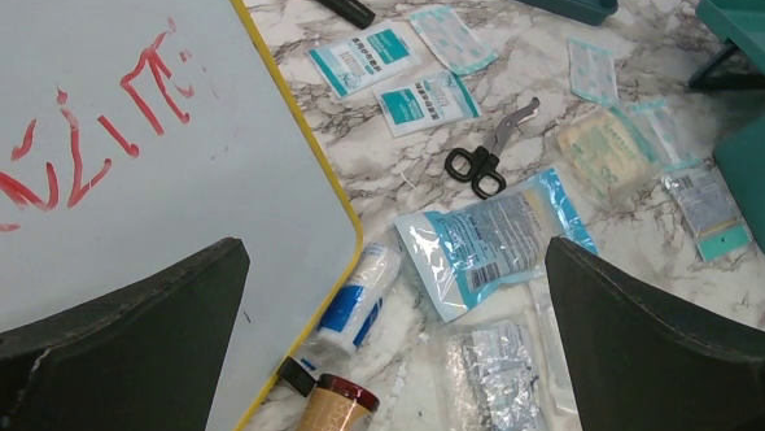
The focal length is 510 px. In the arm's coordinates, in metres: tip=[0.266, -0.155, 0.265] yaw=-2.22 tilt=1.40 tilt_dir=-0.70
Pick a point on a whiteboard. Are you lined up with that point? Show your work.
Whiteboard: pixel (153, 143)
Going straight down, the gripper lands at: (309, 374)
Error right in the picture ≈ -0.095 m
Error up in the picture ≈ 0.074 m
Picture right, in the arm's axes = (cos(yaw), sin(yaw)) = (cos(-2.22), sin(-2.22)) = (-0.605, -0.797)
Picture up, in the arm's axes = (-sin(yaw), cos(yaw)) = (0.797, -0.605)
Move = error right × picture right + error up × picture up = -0.095 × (-0.605, -0.797) + 0.074 × (0.797, -0.605) = (0.116, 0.031) m
Target = tip + move = (0.266, -0.155) + (0.116, 0.031) = (0.382, -0.124) m
Distance to move = √(0.116² + 0.031²) = 0.120 m
Lined up (within 0.02 m)? 0.120 ≥ 0.02, so no
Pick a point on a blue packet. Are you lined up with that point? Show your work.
Blue packet: pixel (488, 244)
Going straight down, the gripper lands at: (309, 374)
Error right in the picture ≈ 0.137 m
Error up in the picture ≈ 0.111 m
Picture right, in the arm's axes = (cos(yaw), sin(yaw)) = (cos(-2.22), sin(-2.22)) = (-0.605, -0.797)
Picture up, in the arm's axes = (-sin(yaw), cos(yaw)) = (0.797, -0.605)
Move = error right × picture right + error up × picture up = 0.137 × (-0.605, -0.797) + 0.111 × (0.797, -0.605) = (0.006, -0.176) m
Target = tip + move = (0.266, -0.155) + (0.006, -0.176) = (0.272, -0.331) m
Distance to move = √(0.006² + (-0.176)²) = 0.176 m
Lined up (within 0.02 m)? 0.176 ≥ 0.02, so no
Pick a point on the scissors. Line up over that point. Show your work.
Scissors: pixel (482, 162)
Going straight down, the gripper lands at: (309, 374)
Error right in the picture ≈ 0.142 m
Error up in the picture ≈ 0.201 m
Picture right, in the arm's axes = (cos(yaw), sin(yaw)) = (cos(-2.22), sin(-2.22)) = (-0.605, -0.797)
Picture up, in the arm's axes = (-sin(yaw), cos(yaw)) = (0.797, -0.605)
Move = error right × picture right + error up × picture up = 0.142 × (-0.605, -0.797) + 0.201 × (0.797, -0.605) = (0.074, -0.235) m
Target = tip + move = (0.266, -0.155) + (0.074, -0.235) = (0.340, -0.390) m
Distance to move = √(0.074² + (-0.235)²) = 0.246 m
Lined up before moving (within 0.02 m)? 0.246 ≥ 0.02, so no
